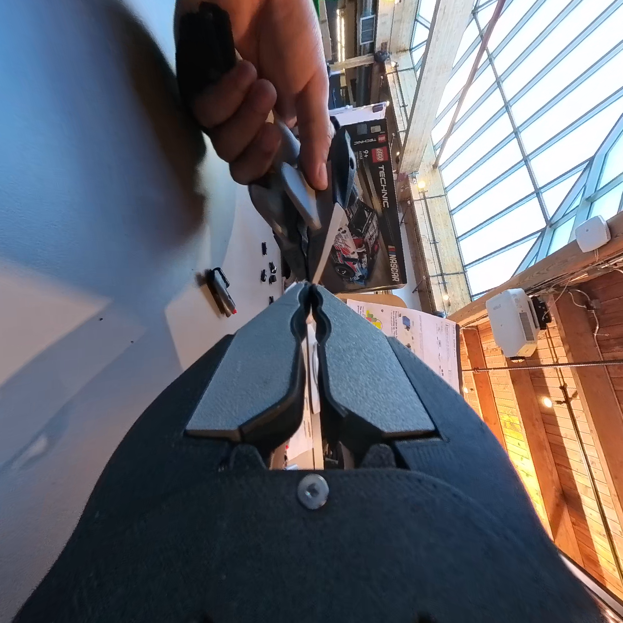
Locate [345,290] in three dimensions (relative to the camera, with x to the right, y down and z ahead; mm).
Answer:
(88, -54, 680)

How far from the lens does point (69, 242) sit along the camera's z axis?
93 mm

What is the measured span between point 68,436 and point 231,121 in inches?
7.27

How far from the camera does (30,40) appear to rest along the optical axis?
8.7 cm

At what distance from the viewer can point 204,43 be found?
14.2 centimetres

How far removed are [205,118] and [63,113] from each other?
9.1 cm

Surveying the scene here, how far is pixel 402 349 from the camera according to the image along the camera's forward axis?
3.57 inches

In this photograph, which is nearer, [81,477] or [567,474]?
[81,477]

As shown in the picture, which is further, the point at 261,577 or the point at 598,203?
the point at 598,203

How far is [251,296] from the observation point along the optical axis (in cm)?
27.8

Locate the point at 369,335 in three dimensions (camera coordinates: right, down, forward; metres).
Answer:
(0.021, 0.009, 0.097)

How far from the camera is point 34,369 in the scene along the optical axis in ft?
0.26

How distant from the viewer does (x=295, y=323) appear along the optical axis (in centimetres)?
10.3

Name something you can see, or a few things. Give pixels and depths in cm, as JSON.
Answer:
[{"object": "instruction sheet", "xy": [421, 337], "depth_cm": 68.6}]

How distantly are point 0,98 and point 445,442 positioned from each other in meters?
0.16

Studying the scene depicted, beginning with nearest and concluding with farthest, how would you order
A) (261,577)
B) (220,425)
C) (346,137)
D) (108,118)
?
1. (261,577)
2. (220,425)
3. (108,118)
4. (346,137)

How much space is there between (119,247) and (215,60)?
121 mm

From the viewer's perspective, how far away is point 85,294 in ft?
0.32
